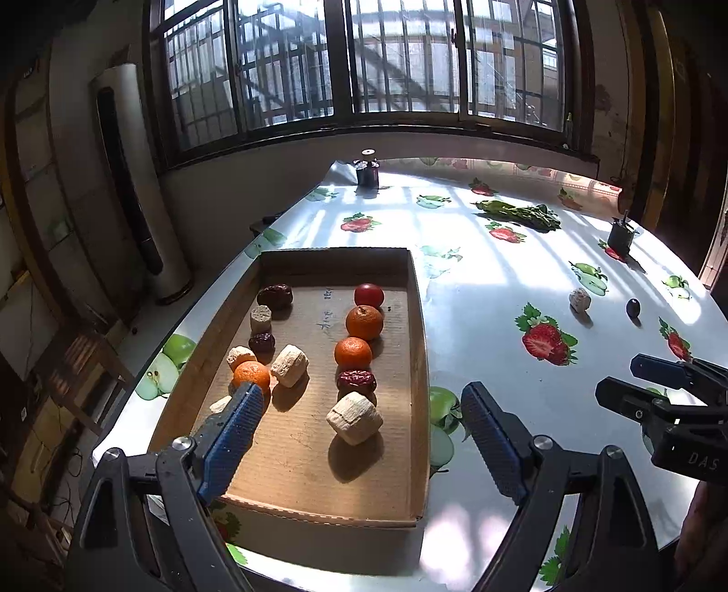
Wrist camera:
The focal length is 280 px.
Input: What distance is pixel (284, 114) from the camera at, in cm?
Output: 127.4 centimetres from the camera.
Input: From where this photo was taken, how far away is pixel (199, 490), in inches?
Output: 2.1 inches or so.
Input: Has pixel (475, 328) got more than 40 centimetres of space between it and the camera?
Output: no
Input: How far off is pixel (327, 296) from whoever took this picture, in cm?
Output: Somewhere near 32.9 centimetres.
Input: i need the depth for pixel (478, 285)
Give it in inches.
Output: 13.1 inches, roughly.
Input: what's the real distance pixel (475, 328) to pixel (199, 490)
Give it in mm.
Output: Around 278 millimetres, point to point.
